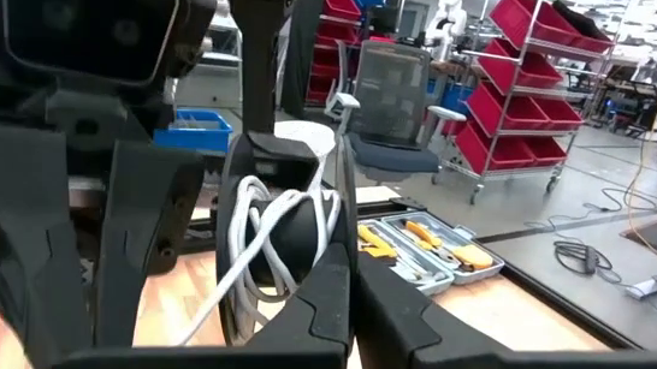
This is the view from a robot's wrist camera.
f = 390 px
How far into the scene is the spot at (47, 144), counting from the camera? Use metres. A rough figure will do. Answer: 0.11 metres.
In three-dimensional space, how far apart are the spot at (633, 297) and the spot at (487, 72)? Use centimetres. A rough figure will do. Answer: 179 centimetres.
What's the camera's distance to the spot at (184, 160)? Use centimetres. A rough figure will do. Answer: 13 centimetres.
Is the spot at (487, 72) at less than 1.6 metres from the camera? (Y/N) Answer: N.
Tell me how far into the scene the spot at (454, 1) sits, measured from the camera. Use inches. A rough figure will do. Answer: 129 inches.
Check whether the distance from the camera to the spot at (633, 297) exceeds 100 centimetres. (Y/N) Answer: Y.
